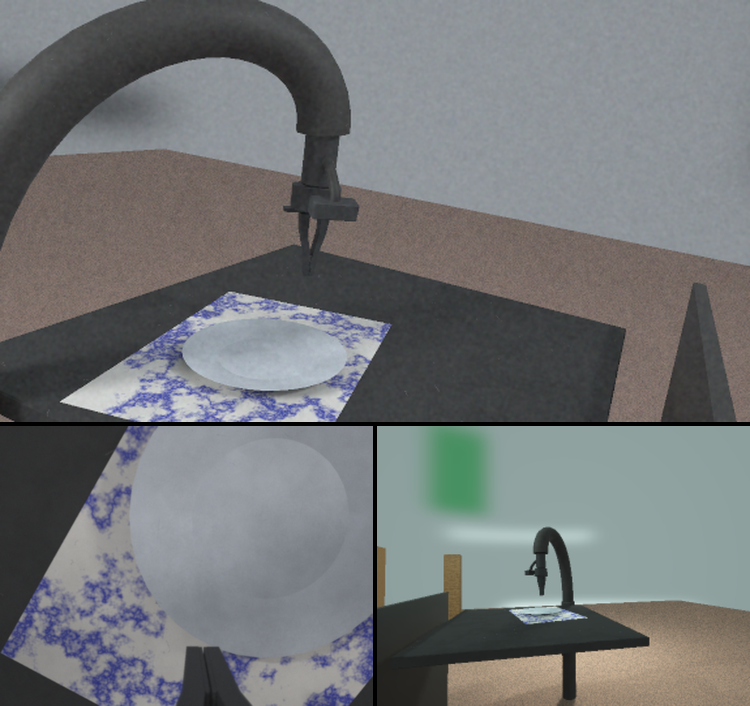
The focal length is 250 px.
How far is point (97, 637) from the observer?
208 mm

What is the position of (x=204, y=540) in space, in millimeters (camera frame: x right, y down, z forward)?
(14, -19, 193)

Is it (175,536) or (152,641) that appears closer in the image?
(175,536)

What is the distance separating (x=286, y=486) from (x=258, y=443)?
0.038 metres

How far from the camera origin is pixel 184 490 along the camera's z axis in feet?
0.599

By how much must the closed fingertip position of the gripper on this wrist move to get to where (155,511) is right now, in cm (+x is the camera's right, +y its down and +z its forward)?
(-2.9, -8.2, 7.5)

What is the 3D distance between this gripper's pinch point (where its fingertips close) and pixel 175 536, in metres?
0.106

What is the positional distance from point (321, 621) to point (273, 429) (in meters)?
0.151

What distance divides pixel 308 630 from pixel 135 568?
0.485ft

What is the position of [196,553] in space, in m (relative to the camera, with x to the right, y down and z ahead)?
(0.008, -0.010, 0.194)

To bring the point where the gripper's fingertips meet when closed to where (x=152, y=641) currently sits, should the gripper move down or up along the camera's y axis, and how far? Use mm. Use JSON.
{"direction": "down", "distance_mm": 22}

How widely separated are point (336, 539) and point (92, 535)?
0.192 meters

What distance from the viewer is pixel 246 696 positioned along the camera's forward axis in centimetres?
22.0

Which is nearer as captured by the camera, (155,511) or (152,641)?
(155,511)

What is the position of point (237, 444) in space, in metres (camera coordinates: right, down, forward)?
(0.037, -0.089, 0.181)

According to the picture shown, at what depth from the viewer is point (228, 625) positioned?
196 millimetres

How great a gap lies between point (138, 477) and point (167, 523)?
38mm

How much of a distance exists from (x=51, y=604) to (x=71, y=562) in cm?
4.0

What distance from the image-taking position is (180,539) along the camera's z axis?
188mm

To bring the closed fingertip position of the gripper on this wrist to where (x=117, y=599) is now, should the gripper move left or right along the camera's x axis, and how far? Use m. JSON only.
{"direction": "left", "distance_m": 0.063}

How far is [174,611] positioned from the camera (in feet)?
0.625

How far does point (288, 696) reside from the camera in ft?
0.726

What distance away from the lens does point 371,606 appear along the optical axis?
0.635 ft

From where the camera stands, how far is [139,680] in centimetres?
21.5
